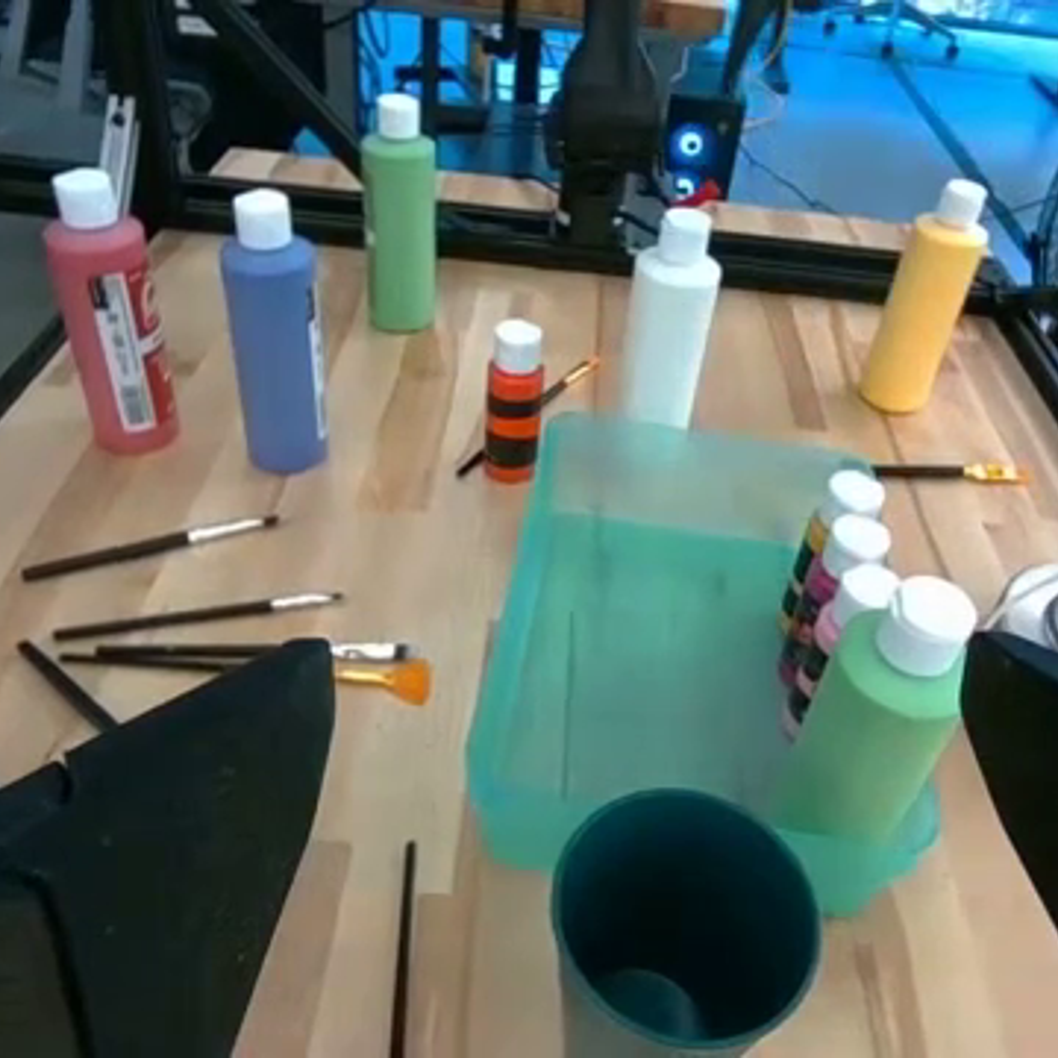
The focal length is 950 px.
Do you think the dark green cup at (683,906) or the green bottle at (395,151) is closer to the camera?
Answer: The dark green cup.
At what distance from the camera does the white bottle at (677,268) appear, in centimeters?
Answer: 53.5 cm.
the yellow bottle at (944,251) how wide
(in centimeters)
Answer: 4.8 cm.
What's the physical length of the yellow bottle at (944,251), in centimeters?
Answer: 16.6 cm.
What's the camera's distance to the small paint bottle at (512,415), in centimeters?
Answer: 56.3 cm.
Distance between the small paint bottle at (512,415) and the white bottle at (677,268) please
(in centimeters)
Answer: 12.7 cm.
